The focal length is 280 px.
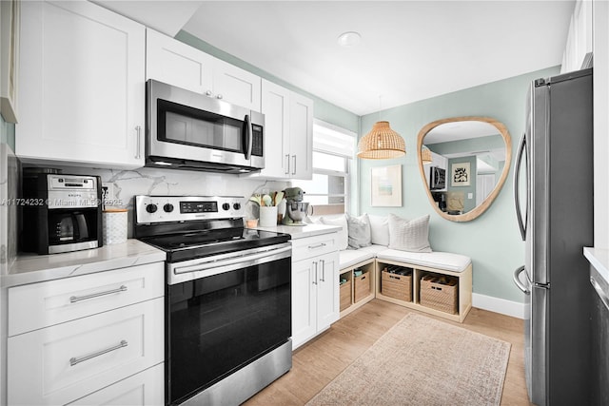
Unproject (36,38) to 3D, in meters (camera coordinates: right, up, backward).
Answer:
(-1.20, 0.73, -1.23)

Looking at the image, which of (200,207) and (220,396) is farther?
(200,207)

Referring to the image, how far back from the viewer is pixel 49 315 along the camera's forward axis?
101 cm

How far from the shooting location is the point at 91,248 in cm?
137

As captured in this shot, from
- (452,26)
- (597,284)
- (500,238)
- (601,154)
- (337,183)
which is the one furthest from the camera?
(337,183)

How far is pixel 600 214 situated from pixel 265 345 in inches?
76.2

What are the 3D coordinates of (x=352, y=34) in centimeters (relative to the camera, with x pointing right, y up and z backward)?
(37, 129, -212)

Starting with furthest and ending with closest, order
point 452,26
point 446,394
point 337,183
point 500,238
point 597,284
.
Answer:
point 337,183 > point 500,238 > point 452,26 > point 446,394 > point 597,284

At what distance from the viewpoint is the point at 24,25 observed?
121 cm

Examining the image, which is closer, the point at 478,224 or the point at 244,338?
the point at 244,338

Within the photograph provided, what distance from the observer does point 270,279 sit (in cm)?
178

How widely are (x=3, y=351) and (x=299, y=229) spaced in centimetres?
164

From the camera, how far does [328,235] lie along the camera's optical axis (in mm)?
2318

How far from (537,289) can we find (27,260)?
2.44 m

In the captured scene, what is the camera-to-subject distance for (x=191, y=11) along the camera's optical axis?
1.59 metres

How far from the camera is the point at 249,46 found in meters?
2.32

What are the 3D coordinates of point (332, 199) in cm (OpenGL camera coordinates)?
(39, 5, -382)

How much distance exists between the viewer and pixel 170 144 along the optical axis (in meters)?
1.64

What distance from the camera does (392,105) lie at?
3689 mm

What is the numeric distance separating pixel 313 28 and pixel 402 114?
204cm

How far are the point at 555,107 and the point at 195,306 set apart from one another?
213 centimetres

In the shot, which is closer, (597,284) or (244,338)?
(597,284)

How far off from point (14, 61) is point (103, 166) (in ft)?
2.15
